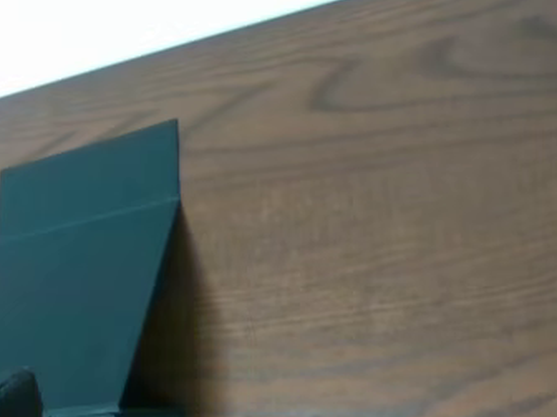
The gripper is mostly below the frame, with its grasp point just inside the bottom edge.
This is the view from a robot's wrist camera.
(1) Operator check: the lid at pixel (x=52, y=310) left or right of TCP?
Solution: The answer is left.
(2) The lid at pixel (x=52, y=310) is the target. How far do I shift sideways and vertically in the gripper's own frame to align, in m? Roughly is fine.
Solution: You'd move 0.18 m left and 0.16 m down.
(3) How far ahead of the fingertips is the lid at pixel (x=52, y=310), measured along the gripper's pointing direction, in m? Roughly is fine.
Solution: Roughly 0.26 m.
